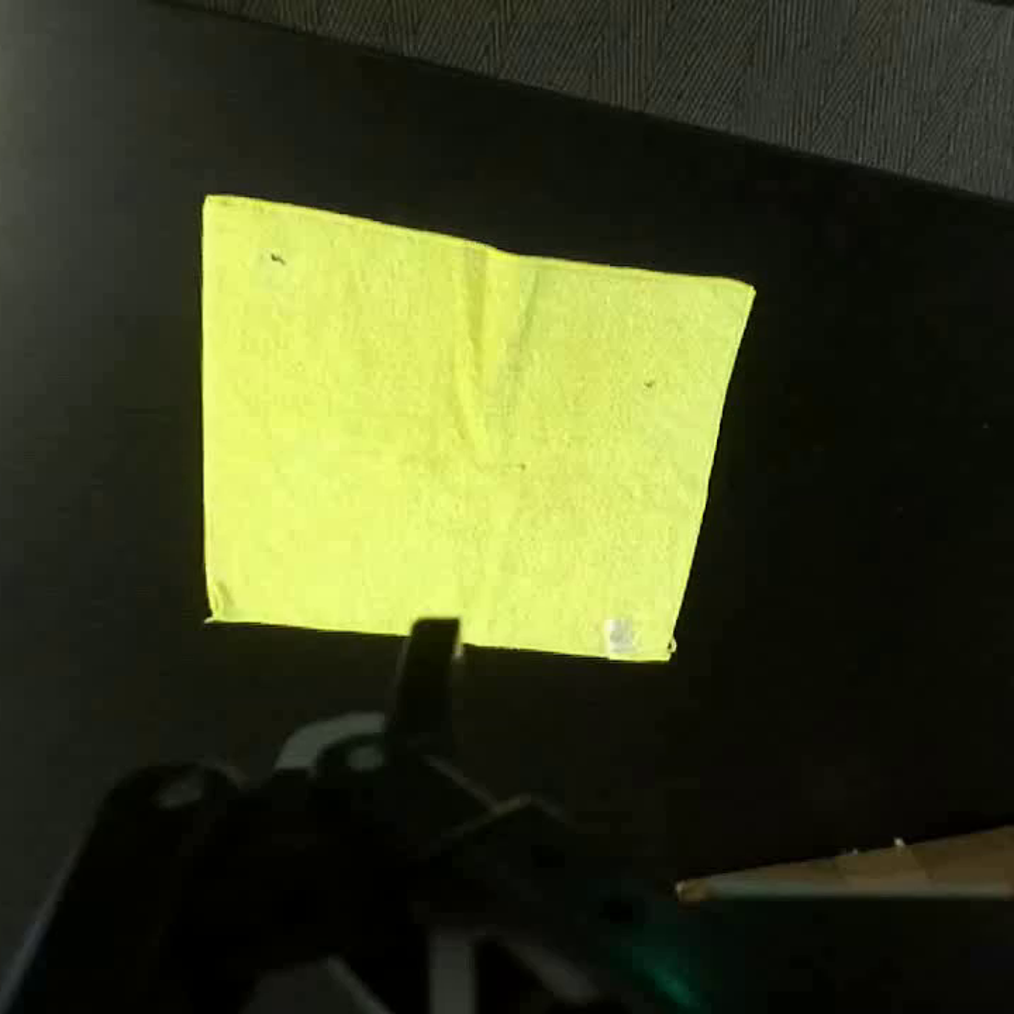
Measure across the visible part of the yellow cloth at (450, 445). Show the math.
True size: about 36.6 cm
Edge pixels: (204, 404), (706, 489)
Size in pixels = sqrt((706 - 204)^2 + (489 - 404)^2) = 509 px
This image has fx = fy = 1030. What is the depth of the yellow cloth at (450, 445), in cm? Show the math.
Distance = focal length * true size / size in pixels = 1030 * 36.6 / 509 = 74.1 cm
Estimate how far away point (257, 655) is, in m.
0.825
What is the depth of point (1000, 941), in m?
0.090
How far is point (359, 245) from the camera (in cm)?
66.4
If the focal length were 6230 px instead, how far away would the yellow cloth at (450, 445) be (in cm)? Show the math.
Distance = focal length * true size / size in pixels = 6230 * 36.6 / 509 = 448.0 cm
